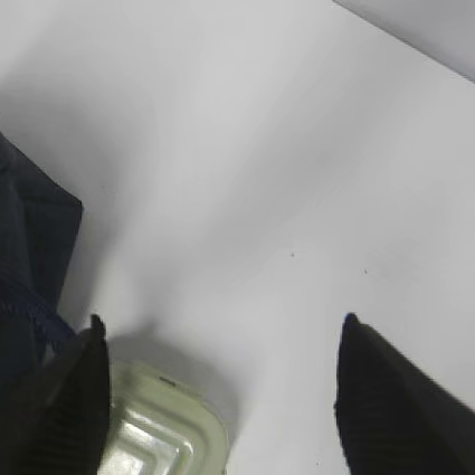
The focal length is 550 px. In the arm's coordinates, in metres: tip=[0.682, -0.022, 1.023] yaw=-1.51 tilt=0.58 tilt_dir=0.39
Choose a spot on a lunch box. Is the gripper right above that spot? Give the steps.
Lunch box: pixel (160, 448)
Spot straight below the gripper: (290, 328)
Error right in the image ≈ -0.064 m
Error up in the image ≈ -0.060 m
Image right, in the arm's axes = (cos(yaw), sin(yaw)) = (cos(-1.51), sin(-1.51)) = (0.061, -0.998)
Image up, in the arm's axes = (-sin(yaw), cos(yaw)) = (0.998, 0.061)
Move = error right × image right + error up × image up = -0.064 × (0.061, -0.998) + (-0.060) × (0.998, 0.061) = (-0.064, 0.060) m
New position = tip + move = (0.682, -0.022) + (-0.064, 0.060) = (0.618, 0.038) m
Length of the move = √((-0.064)² + 0.060²) = 0.088 m
Lined up (within 0.02 m)? 0.088 ≥ 0.02, so no
